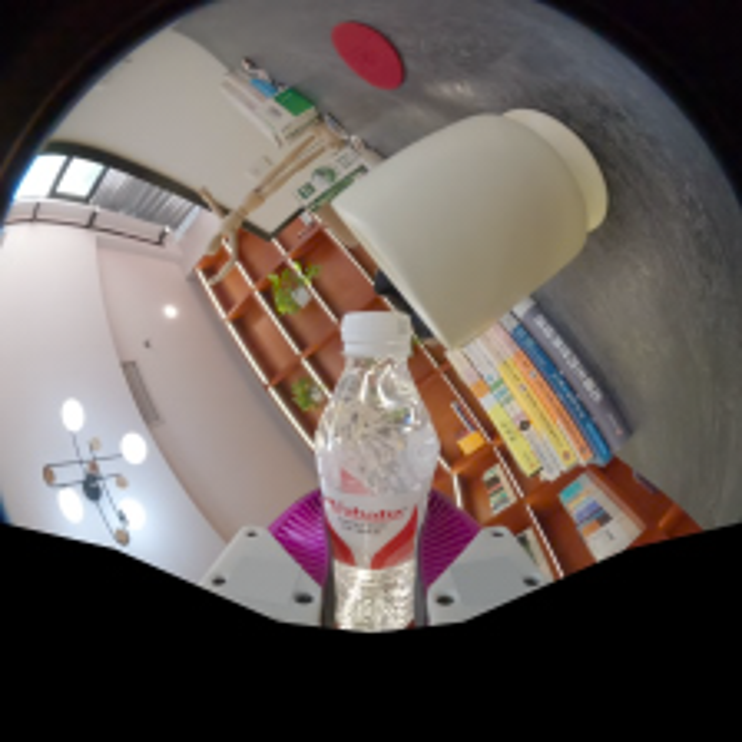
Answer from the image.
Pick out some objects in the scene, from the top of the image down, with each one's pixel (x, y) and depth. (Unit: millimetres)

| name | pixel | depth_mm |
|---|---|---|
| green potted plant | [289, 286] | 2361 |
| wooden bookshelf | [279, 352] | 2679 |
| book | [475, 352] | 336 |
| green potted plant | [306, 392] | 2503 |
| book | [551, 405] | 256 |
| book | [601, 409] | 200 |
| book | [551, 442] | 265 |
| book | [518, 445] | 314 |
| book | [601, 452] | 206 |
| book | [501, 495] | 1834 |
| book | [528, 541] | 1256 |

